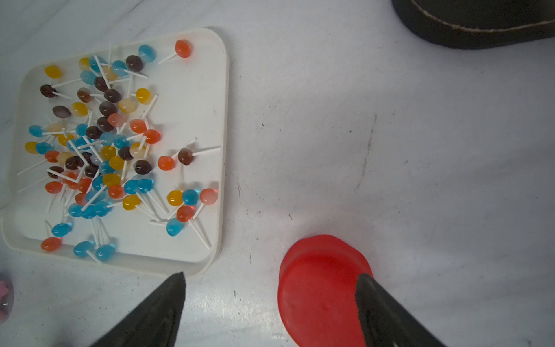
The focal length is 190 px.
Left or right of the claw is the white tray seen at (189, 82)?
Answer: left
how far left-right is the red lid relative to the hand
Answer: right by 1.3 inches
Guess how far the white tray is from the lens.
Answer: roughly 7.8 inches
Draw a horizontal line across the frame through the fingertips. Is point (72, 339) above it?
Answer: no
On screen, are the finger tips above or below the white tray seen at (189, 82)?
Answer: below
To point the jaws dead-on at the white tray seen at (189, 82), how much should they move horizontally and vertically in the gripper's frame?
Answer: left by 3.3 inches, up by 3.0 inches
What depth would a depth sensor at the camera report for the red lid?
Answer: roughly 4.9 inches
